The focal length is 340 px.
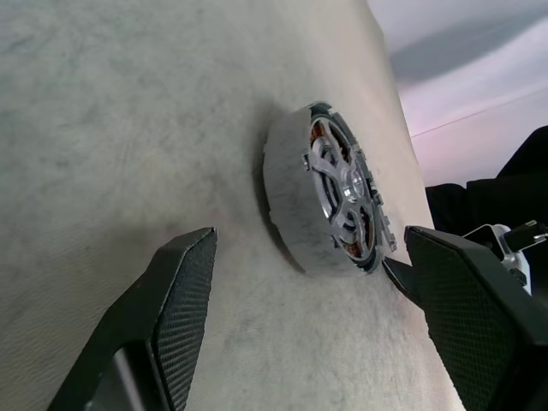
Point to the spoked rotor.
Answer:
(348, 193)

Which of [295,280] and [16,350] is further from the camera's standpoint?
[295,280]

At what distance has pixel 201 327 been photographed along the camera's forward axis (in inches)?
3.66

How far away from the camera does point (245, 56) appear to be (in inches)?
6.81

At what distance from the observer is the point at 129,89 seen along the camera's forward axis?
0.105 meters

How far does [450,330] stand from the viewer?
3.06 inches

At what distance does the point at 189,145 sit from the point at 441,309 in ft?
0.307

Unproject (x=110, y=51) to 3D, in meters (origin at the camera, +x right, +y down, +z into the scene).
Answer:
(-0.051, -0.049, 0.103)

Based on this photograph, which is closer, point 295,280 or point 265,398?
point 265,398

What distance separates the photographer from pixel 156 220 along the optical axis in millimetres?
99

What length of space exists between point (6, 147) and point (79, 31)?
4.5 centimetres

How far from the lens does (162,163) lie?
107 mm

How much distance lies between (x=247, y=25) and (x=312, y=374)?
18.3 centimetres

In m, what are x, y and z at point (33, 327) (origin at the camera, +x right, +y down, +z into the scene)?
(-0.049, 0.024, 0.068)

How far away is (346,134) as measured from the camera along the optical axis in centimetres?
19.7

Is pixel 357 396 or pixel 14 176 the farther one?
pixel 357 396

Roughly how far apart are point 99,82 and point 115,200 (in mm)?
37

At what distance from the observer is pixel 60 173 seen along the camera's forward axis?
0.081 meters
